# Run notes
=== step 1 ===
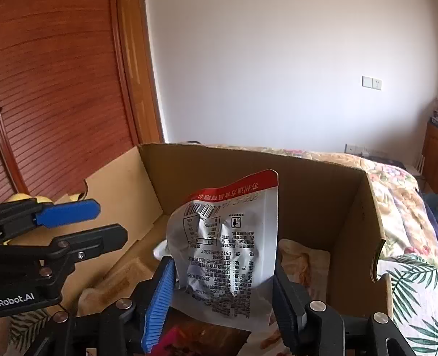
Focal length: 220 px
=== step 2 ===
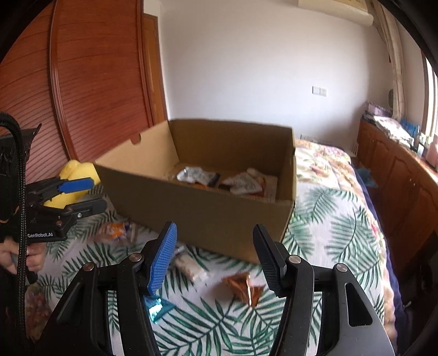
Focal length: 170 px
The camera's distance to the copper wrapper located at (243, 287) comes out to 165 mm.
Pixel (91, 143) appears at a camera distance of 752 mm.
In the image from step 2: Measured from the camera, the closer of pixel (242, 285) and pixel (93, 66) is pixel (242, 285).
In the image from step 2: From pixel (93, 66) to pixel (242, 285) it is 1139 mm.
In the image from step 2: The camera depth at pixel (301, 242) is 227 mm.
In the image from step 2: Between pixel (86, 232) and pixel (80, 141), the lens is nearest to pixel (86, 232).
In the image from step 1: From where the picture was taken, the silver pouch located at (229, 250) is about 98 mm away.
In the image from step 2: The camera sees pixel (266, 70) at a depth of 1493 mm.
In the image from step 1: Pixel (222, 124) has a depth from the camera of 2033 mm.
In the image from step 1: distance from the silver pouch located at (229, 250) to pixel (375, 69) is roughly 1906 mm
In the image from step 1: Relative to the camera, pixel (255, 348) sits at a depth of 145 mm.
